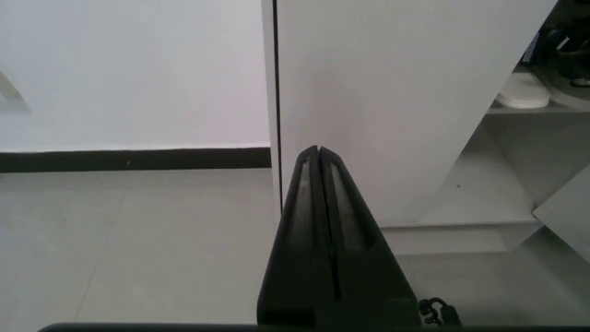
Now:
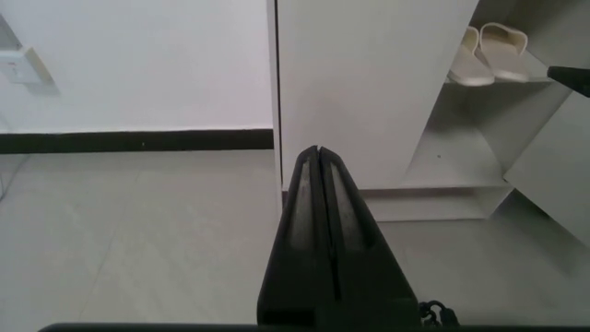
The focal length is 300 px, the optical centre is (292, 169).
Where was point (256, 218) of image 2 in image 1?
[252, 251]
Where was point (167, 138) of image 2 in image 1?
[154, 158]
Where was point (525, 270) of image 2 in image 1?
[554, 317]
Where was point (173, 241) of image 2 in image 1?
[159, 278]
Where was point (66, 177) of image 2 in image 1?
[43, 200]
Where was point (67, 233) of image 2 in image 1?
[41, 268]
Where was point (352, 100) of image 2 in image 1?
[366, 140]
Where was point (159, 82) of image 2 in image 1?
[143, 98]
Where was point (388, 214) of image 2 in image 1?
[400, 248]
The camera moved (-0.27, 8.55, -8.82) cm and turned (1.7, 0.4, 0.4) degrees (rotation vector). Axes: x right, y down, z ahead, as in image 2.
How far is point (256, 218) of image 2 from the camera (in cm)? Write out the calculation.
Match in image 1: (252, 251)
Lens distortion: small
Without the rotation = (252, 251) rotated by (-1.7, -0.4, -0.4) degrees = (250, 261)
Parallax in y = 261 - 218 = 43 px
Pixels from centre = 261 - 169 = 92 px
Depth = (focal length * move down - pixels from centre * move ahead) / parallax = (300 * 8.55 - 92 * (-8.82)) / 43 = (2565 - (-811.44)) / 43 = 3376.44 / 43 = 78.5 cm
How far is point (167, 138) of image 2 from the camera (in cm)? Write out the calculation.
Match in image 1: (154, 158)
Lens distortion: small
Without the rotation = (154, 158) rotated by (-1.7, -0.4, -0.4) degrees = (151, 168)
Parallax in y = 168 - 138 = 30 px
Pixels from centre = 168 - 169 = -1 px
Depth = (focal length * move down - pixels from centre * move ahead) / parallax = (300 * 8.55 - (-1) * (-8.82)) / 30 = (2565 - 8.82) / 30 = 2556.18 / 30 = 85.2 cm
